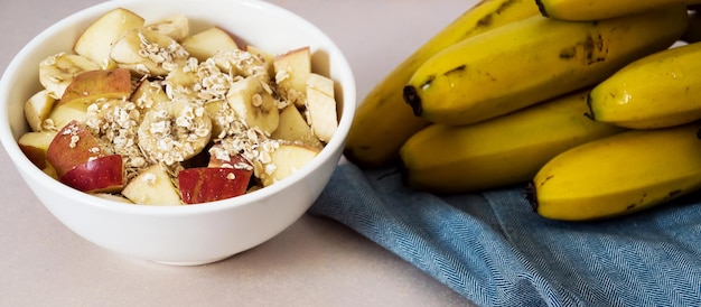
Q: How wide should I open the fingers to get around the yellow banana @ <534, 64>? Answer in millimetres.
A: 36 mm
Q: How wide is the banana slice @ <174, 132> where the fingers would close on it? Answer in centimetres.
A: 3.1 cm
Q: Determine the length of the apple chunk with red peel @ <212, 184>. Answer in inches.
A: 1.1 in
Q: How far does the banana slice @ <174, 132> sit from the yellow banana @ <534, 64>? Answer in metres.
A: 0.162 m
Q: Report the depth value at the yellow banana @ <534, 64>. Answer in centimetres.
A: 66.5 cm
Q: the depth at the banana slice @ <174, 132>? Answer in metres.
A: 0.629 m
